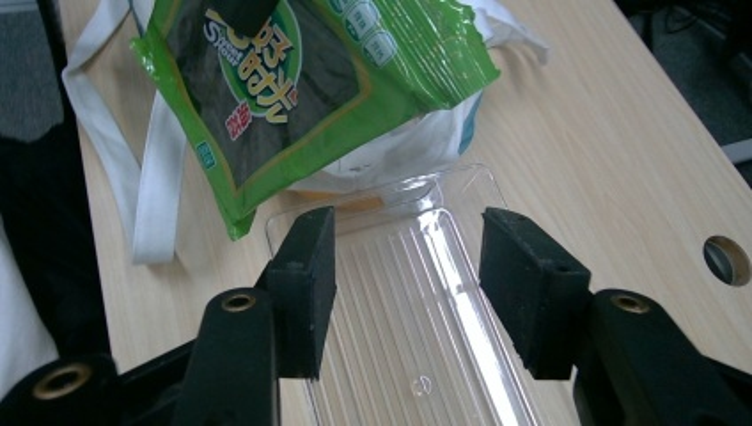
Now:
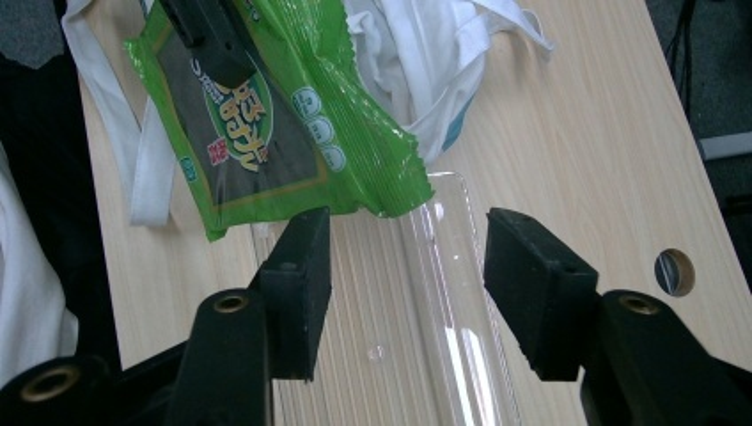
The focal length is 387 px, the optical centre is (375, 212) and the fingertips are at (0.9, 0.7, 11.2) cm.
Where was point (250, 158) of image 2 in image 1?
[277, 109]
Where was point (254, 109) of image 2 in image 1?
[279, 48]
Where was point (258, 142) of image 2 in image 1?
[285, 87]
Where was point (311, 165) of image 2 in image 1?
[350, 82]
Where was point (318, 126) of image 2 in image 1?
[361, 12]
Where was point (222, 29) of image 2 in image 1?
out of view
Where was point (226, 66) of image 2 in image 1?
[244, 1]
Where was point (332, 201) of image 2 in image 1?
[381, 113]
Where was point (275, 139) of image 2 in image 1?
[306, 70]
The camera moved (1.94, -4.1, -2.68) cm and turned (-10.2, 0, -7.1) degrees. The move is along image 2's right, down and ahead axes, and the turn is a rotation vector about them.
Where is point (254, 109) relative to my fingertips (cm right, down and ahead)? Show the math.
Same point in image 1: (279, 48)
Lens distortion: small
Corrected for the turn = (279, 48) rotated by (10.2, 0, 7.1) degrees = (297, -53)
Shift in y = -53 - 109 = -162 px
Pixels from centre = -53 - 212 = -265 px
Depth = (focal length * move down - pixels from centre * move ahead) / shift = (387 * (-4.1) - (-265) * (-2.68)) / (-162) = (-1586.7 - 710.2) / (-162) = -2296.9 / (-162) = 14.2 cm
Right of the camera = (x - centre x) * depth / focal length = (254 - 375) * 14.2 / 387 = -4.4 cm
Down from the camera = (y - centre y) * depth / focal length = (109 - 212) * 14.2 / 387 = -3.8 cm
Offset = (right, down, depth) - fingertips = (-4.4, -3.8, 14.2) - (0.9, 0.7, 11.2) = (-5.3, -4.5, 3.0) cm
Between the fingers? no
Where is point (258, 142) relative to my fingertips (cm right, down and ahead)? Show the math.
Same point in image 1: (285, 87)
Lens distortion: small
Corrected for the turn = (285, 87) rotated by (10.2, 0, 7.1) degrees = (300, -6)
Shift in y = -6 - 142 = -148 px
Pixels from centre = -6 - 212 = -218 px
Depth = (focal length * move down - pixels from centre * move ahead) / shift = (387 * (-4.1) - (-218) * (-2.68)) / (-148) = (-1586.7 - 584.24) / (-148) = -2170.94 / (-148) = 14.7 cm
Right of the camera = (x - centre x) * depth / focal length = (258 - 375) * 14.7 / 387 = -4.4 cm
Down from the camera = (y - centre y) * depth / focal length = (142 - 212) * 14.7 / 387 = -2.7 cm
Offset = (right, down, depth) - fingertips = (-4.4, -2.7, 14.7) - (0.9, 0.7, 11.2) = (-5.3, -3.4, 3.5) cm
Between the fingers? no
